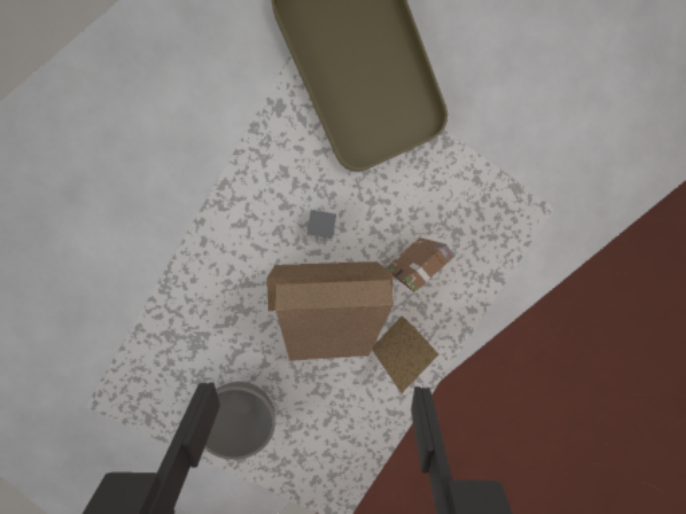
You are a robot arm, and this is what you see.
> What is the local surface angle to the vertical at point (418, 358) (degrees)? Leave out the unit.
17
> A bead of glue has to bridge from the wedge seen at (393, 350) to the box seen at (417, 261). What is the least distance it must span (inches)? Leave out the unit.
2.0
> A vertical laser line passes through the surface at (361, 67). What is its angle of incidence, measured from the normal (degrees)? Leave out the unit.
0
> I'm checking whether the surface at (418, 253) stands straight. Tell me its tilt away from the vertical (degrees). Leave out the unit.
0
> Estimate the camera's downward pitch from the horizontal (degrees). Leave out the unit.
80
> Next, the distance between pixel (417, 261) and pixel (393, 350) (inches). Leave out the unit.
4.6
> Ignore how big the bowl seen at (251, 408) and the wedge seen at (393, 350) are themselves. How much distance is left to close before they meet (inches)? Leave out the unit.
5.2
